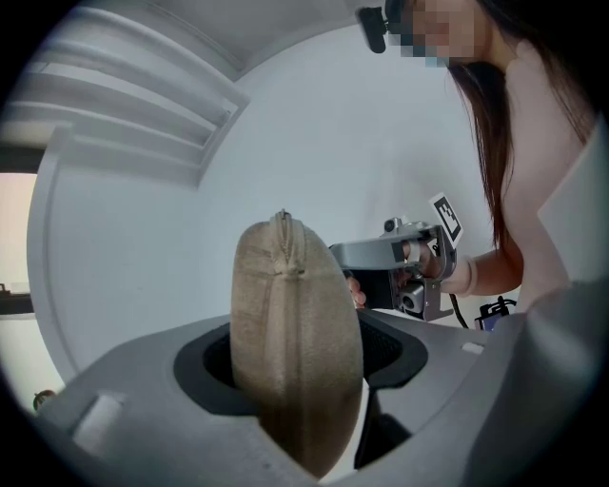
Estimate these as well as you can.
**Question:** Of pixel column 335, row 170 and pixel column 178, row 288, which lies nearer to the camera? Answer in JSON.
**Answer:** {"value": "pixel column 335, row 170"}

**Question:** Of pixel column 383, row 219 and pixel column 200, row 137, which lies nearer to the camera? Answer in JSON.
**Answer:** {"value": "pixel column 383, row 219"}

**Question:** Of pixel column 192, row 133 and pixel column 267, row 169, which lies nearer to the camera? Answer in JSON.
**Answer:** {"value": "pixel column 267, row 169"}

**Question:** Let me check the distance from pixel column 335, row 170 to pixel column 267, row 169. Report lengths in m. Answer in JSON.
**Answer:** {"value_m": 0.299}

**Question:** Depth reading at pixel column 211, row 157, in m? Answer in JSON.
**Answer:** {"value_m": 0.802}

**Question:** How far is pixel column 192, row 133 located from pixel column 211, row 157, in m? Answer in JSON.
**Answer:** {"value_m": 0.301}

